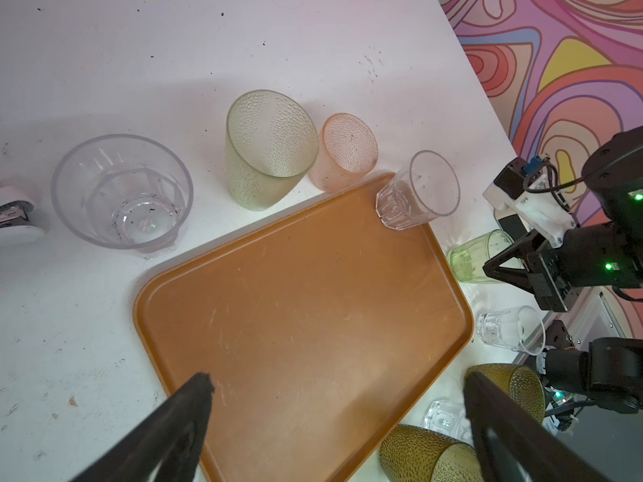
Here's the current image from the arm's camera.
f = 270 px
Q: Right or left: which way to slide the gripper toward the orange-brown rectangular tray near 320,315?
A: left
Q: find the forward offset of the orange-brown rectangular tray near 320,315 from the fingertips along the gripper's axis
A: 19.0 cm
